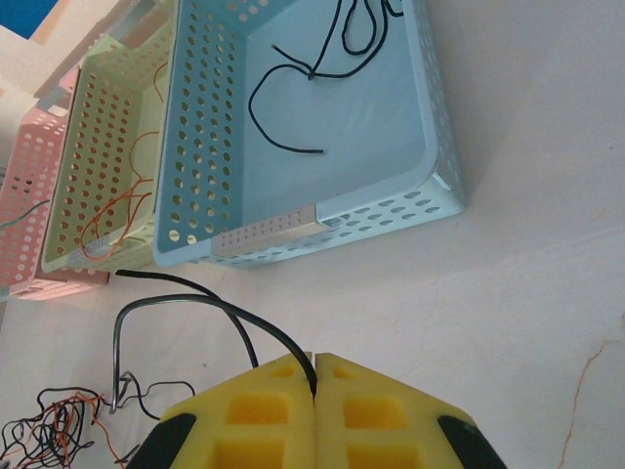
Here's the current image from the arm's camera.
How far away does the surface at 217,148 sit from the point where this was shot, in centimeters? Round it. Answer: 34
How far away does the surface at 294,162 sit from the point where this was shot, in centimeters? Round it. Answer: 33
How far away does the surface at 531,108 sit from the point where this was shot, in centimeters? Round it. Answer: 22
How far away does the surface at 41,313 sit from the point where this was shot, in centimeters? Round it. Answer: 57
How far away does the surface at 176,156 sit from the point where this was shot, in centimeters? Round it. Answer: 31
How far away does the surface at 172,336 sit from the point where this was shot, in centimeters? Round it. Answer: 37
